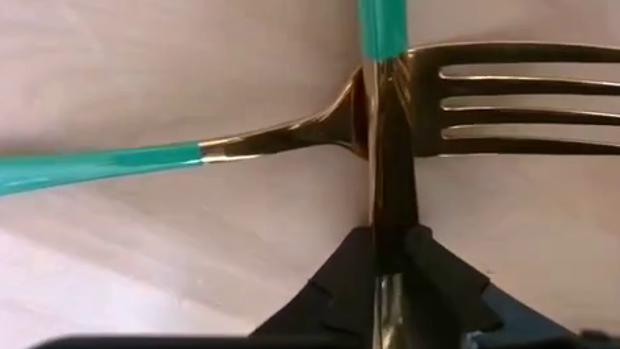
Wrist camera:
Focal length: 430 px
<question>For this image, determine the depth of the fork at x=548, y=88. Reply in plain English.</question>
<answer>Looking through the camera, the fork at x=548, y=88 is about 8.7 centimeters away.</answer>
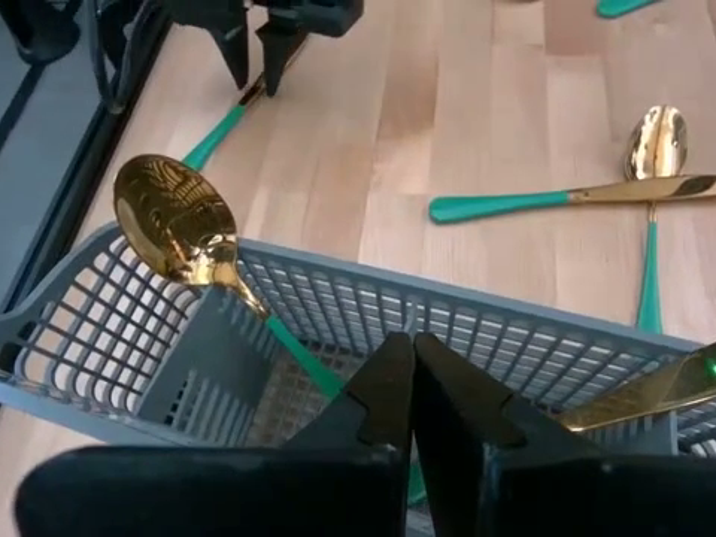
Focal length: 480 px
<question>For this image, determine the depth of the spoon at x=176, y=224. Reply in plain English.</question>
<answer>Looking through the camera, the spoon at x=176, y=224 is about 18.7 centimeters away.</answer>
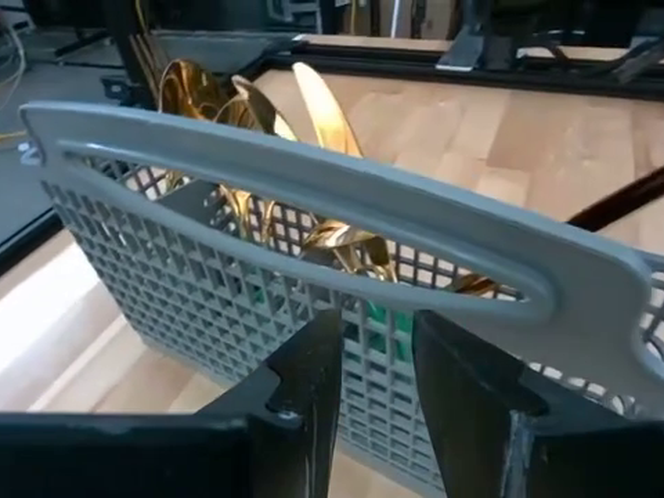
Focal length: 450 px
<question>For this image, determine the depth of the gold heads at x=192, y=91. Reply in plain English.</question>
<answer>Looking through the camera, the gold heads at x=192, y=91 is about 23.8 centimeters away.</answer>
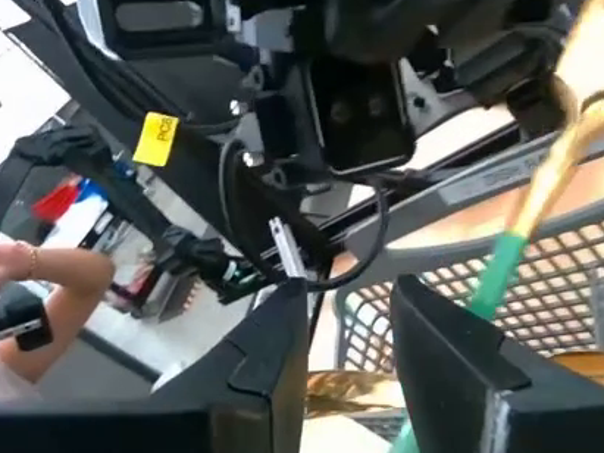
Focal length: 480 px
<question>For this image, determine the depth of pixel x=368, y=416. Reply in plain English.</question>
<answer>Looking through the camera, pixel x=368, y=416 is about 30.0 centimeters away.</answer>
